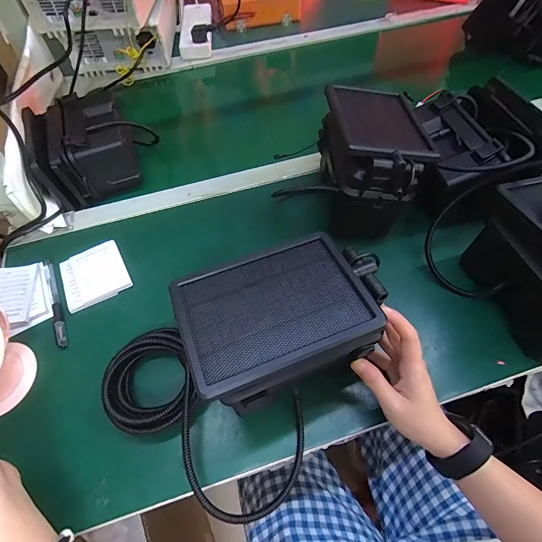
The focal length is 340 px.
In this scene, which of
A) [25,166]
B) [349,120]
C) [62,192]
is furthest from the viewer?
[62,192]

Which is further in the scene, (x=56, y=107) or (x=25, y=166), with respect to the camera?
(x=56, y=107)

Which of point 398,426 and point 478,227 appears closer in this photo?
point 398,426

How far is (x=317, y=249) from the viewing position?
1.113ft

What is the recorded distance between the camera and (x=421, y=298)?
46.1cm

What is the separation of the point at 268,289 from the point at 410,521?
422 mm

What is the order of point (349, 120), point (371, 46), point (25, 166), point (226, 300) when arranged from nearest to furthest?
1. point (226, 300)
2. point (349, 120)
3. point (25, 166)
4. point (371, 46)

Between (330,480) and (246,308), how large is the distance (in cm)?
40.2

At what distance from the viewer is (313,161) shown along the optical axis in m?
0.585

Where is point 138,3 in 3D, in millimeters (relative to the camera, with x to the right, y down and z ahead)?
(-251, -506, 648)

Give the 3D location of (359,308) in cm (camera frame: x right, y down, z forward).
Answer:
(7.7, 3.3, 29.9)

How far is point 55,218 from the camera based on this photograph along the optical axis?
0.527 m

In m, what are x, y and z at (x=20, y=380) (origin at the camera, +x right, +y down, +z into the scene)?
(-0.301, 0.132, 0.412)

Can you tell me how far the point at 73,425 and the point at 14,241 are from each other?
307mm

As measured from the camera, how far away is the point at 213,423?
15.16 inches

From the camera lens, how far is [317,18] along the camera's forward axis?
4.382ft

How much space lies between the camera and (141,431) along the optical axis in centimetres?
36.6

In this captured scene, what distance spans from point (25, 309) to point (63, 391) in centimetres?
12.8

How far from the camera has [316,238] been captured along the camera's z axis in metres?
0.346

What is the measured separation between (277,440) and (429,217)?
0.367 metres

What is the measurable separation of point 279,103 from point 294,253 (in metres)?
1.388

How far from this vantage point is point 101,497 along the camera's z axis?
0.351 metres
